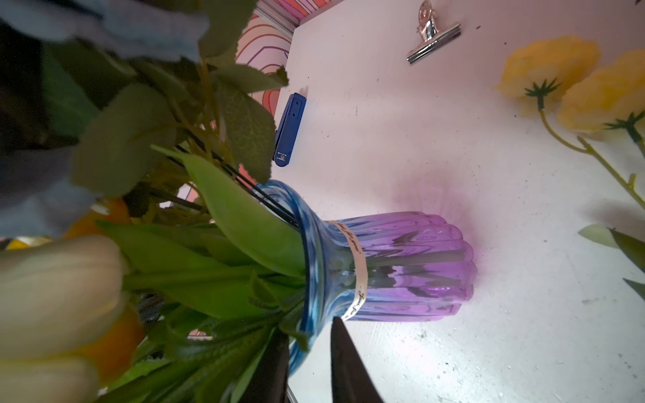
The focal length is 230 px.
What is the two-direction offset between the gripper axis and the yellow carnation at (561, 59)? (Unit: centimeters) Right by 19.3 cm, up by 10.2 cm
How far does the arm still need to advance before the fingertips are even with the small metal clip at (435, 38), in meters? 0.286 m
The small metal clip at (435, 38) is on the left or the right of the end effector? Right
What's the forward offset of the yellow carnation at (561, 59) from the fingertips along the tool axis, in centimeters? 14.3 cm
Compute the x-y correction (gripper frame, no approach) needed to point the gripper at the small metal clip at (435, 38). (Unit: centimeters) Right by 15.5 cm, up by 13.4 cm
